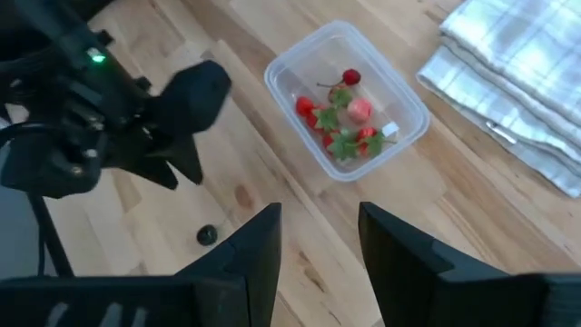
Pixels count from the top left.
| range to the tupperware at (345, 100) from gripper tips | 11.1 in |
